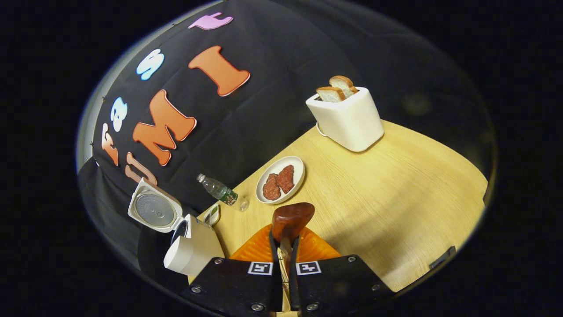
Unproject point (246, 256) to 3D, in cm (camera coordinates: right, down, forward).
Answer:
(-2.6, 7.7, 7.7)

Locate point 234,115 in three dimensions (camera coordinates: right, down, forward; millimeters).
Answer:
(-200, -217, 527)

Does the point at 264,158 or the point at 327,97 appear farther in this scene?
the point at 264,158

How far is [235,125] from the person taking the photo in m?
0.553

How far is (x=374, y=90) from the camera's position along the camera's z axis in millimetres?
478

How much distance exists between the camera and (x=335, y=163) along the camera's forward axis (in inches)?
14.06

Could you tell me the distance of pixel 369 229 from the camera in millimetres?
183

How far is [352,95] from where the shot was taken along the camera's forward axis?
24.1 centimetres

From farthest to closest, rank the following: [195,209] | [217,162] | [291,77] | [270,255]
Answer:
[195,209] > [217,162] > [291,77] > [270,255]

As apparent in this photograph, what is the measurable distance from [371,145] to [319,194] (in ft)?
0.644

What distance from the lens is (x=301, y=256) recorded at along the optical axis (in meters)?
0.079

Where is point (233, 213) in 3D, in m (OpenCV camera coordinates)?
(-0.205, 0.246, 0.528)

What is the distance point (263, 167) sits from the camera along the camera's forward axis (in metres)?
0.651

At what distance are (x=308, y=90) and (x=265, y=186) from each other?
47.6 cm

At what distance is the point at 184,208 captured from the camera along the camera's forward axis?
2.282ft

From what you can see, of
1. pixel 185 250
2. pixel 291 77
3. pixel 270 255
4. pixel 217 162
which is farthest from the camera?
pixel 217 162

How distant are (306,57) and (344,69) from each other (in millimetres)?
193

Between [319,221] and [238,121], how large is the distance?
509mm

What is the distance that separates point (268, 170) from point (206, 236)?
0.359m

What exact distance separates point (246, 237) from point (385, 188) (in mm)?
407

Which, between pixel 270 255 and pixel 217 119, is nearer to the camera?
pixel 270 255

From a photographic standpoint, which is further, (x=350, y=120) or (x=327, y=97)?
(x=327, y=97)

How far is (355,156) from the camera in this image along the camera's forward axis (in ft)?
1.070
